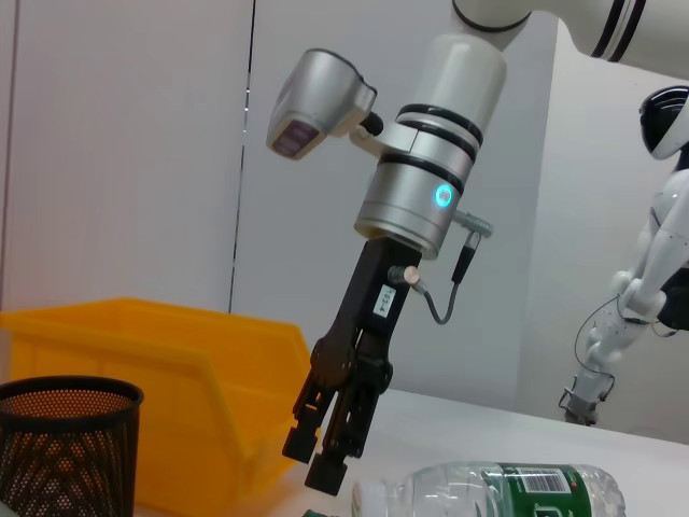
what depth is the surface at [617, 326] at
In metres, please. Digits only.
1.681
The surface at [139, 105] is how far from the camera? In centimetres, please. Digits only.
68.3
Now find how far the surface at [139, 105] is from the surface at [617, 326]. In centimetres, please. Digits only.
139.4
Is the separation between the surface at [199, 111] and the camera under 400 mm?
no
